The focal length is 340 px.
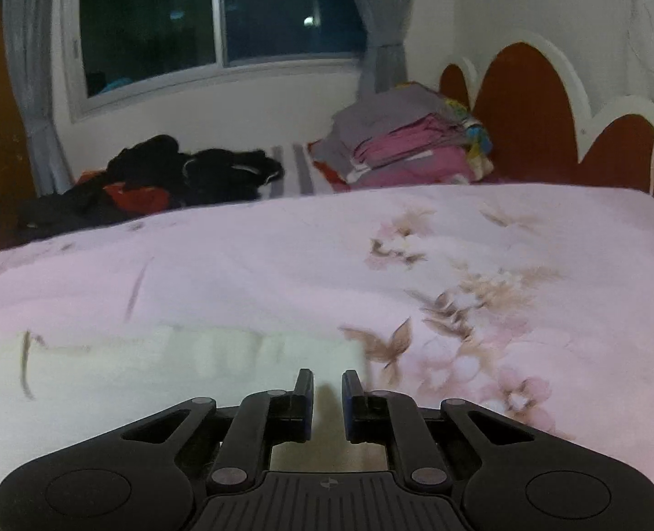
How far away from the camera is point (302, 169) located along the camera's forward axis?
1358 mm

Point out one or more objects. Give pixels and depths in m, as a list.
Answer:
- garment (147, 369): 0.198 m

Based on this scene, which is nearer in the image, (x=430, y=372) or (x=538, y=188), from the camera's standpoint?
(x=430, y=372)

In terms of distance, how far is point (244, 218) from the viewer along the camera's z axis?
14.50 inches

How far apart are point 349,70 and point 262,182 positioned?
936 millimetres

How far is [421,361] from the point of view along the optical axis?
21.0 cm

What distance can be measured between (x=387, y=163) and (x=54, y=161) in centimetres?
177.2

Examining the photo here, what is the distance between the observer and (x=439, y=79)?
1.624 metres

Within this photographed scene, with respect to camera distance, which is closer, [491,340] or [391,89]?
[491,340]

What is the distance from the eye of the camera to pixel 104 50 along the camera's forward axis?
1303 millimetres

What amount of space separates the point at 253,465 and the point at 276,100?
6.040 feet

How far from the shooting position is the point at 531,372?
0.626 feet

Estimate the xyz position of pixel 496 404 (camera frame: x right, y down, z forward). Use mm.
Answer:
(104, 83, 176)

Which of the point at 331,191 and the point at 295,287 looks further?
the point at 331,191

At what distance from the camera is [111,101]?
1.459 meters

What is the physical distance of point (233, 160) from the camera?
112.5cm

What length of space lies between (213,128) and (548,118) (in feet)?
5.081

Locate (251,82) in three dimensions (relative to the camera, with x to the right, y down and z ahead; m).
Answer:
(-0.389, -0.967, 1.568)
